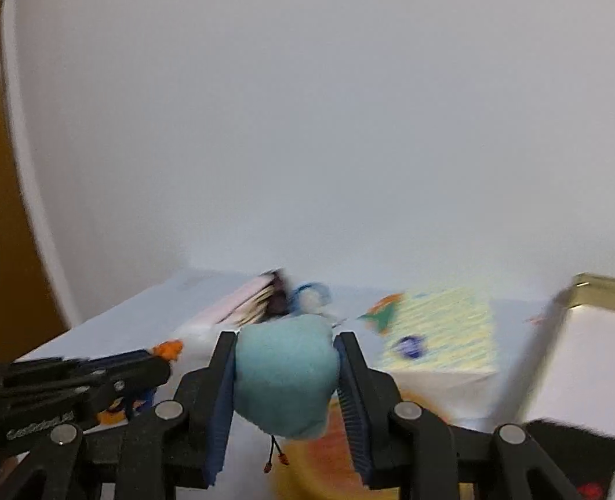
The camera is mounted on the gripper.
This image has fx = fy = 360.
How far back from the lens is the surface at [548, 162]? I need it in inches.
11.4 inches
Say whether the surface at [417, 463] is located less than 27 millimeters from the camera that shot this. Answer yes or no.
No
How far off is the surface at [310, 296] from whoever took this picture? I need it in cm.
41.5 centimeters
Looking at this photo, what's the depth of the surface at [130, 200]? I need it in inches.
27.6 inches
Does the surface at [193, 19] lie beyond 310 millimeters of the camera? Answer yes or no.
Yes
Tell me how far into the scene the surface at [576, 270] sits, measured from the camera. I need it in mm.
314 millimeters
